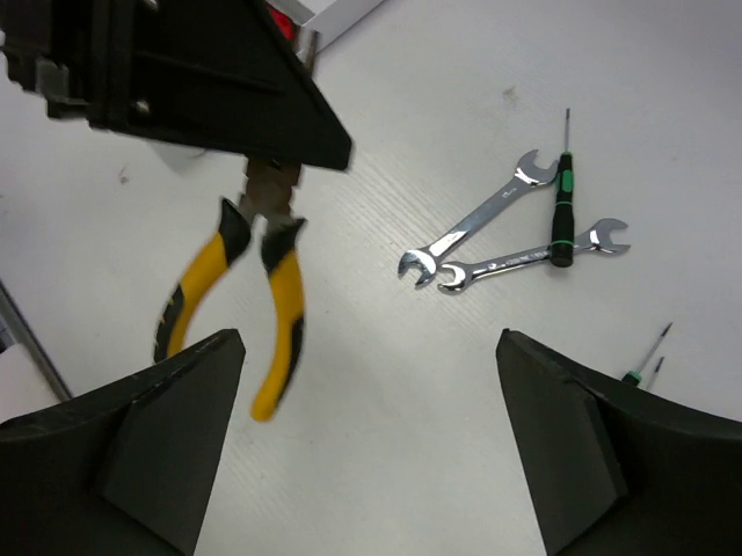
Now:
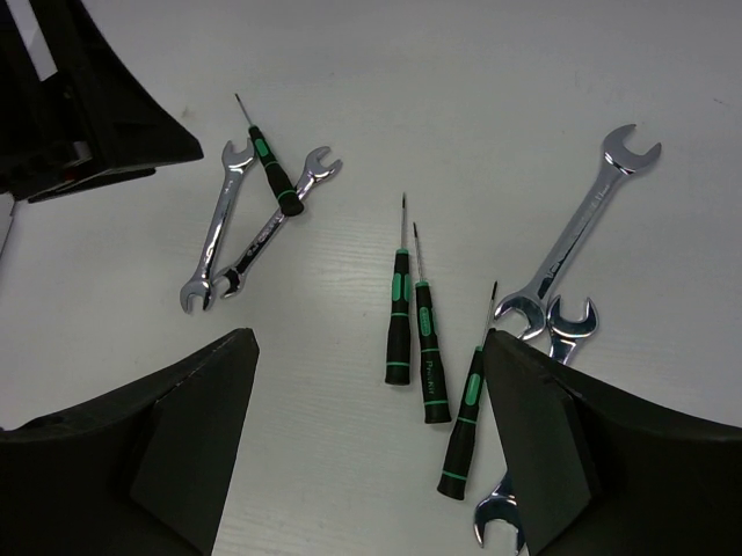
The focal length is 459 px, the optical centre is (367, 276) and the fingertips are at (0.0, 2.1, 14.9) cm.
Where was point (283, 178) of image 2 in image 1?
[569, 226]
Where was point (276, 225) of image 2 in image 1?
[531, 260]
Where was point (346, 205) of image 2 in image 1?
[607, 291]
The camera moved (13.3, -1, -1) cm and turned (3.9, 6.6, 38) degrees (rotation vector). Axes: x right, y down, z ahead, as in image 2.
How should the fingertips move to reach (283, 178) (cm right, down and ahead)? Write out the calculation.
Match in image 1: (569, 226)
Lens distortion: small
Corrected for the turn = (569, 226) rotated by (-3.9, -6.6, -38) degrees = (451, 165)
Disparity in x = 451 - 283 = 168 px
Pixels from centre = 451 - 367 = 84 px
Depth = (focal length * move right - pixels from centre * move ahead) / disparity = (459 * 13.3 - 84 * (-1)) / 168 = (6104.7 - (-84)) / 168 = 6188.7 / 168 = 36.8 cm
Right of the camera = (x - centre x) * depth / focal length = (283 - 367) * 36.8 / 459 = -6.7 cm
Down from the camera = (y - centre y) * depth / focal length = (178 - 276) * 36.8 / 459 = -7.9 cm
From the fingertips = (right, down, depth) - fingertips = (-6.7, -7.9, 36.8) - (0.0, 2.1, 14.9) = (-6.7, -10.0, 21.9) cm
Would the fingertips close on that exact spot? no
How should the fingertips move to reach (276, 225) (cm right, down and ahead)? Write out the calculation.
Match in image 1: (531, 260)
Lens distortion: small
Corrected for the turn = (531, 260) rotated by (-3.9, -6.6, -38) degrees = (443, 212)
Disparity in x = 443 - 276 = 167 px
Pixels from centre = 443 - 367 = 76 px
Depth = (focal length * move right - pixels from centre * move ahead) / disparity = (459 * 13.3 - 76 * (-1)) / 167 = (6104.7 - (-76)) / 167 = 6180.7 / 167 = 37.0 cm
Right of the camera = (x - centre x) * depth / focal length = (276 - 367) * 37.0 / 459 = -7.3 cm
Down from the camera = (y - centre y) * depth / focal length = (225 - 276) * 37.0 / 459 = -4.1 cm
From the fingertips = (right, down, depth) - fingertips = (-7.3, -4.1, 37.0) - (0.0, 2.1, 14.9) = (-7.3, -6.2, 22.1) cm
Would the fingertips close on that exact spot? no
